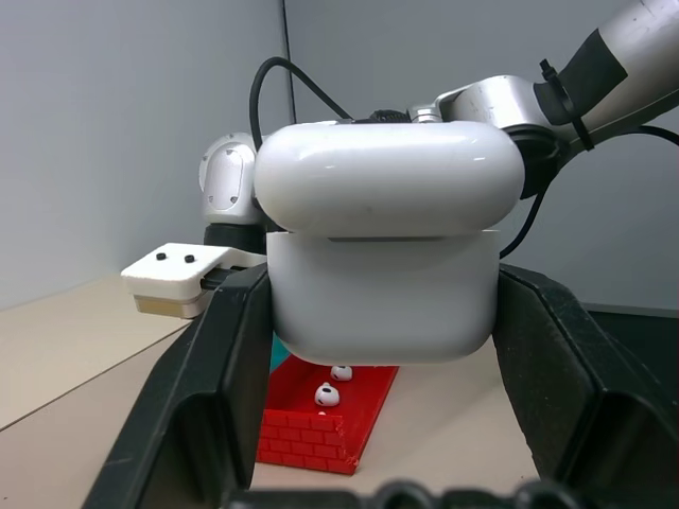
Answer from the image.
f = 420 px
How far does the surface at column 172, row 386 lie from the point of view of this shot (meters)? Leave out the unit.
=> 0.061
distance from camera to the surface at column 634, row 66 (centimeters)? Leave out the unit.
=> 24.3
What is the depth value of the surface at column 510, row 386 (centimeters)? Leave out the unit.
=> 8.4
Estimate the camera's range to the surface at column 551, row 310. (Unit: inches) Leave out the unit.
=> 2.8
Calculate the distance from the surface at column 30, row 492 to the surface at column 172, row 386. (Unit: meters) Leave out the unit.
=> 0.259
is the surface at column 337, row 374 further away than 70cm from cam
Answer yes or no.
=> No.
